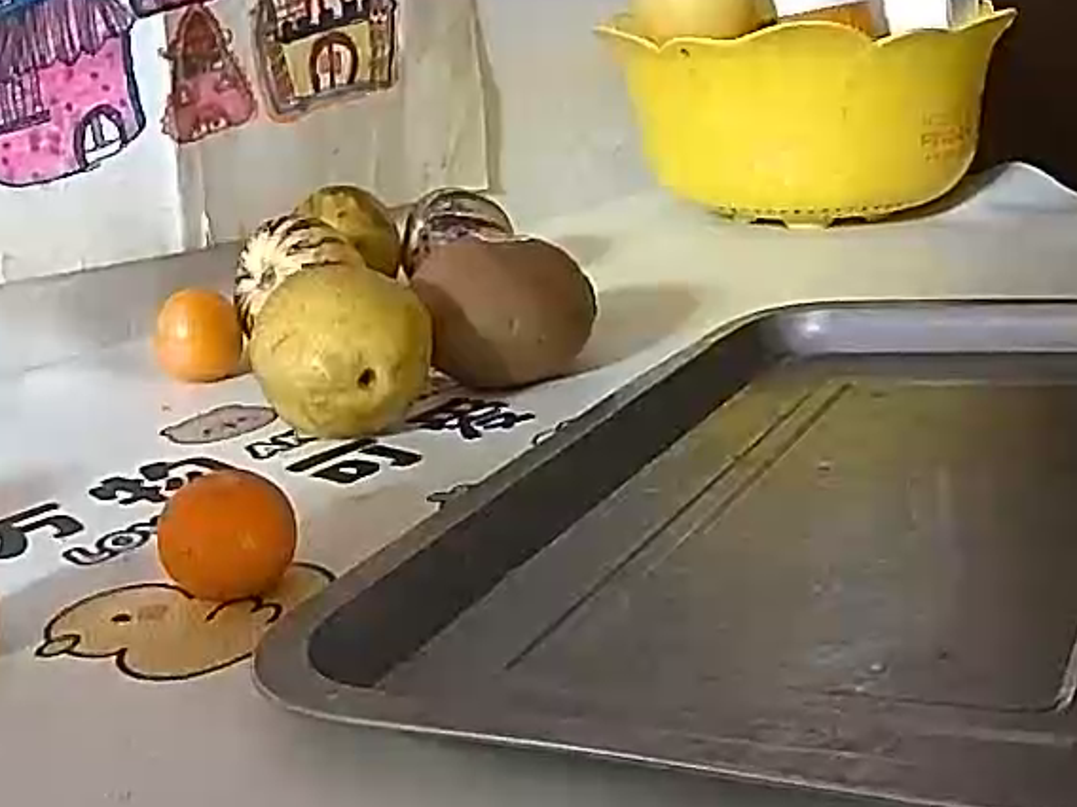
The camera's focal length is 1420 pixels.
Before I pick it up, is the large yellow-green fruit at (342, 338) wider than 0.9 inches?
Yes
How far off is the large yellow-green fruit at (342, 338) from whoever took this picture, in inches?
Depth: 16.0 inches.
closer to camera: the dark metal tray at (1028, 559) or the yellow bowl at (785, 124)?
The closer one is the dark metal tray.
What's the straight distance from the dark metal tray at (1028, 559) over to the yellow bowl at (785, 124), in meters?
Around 0.372 meters.
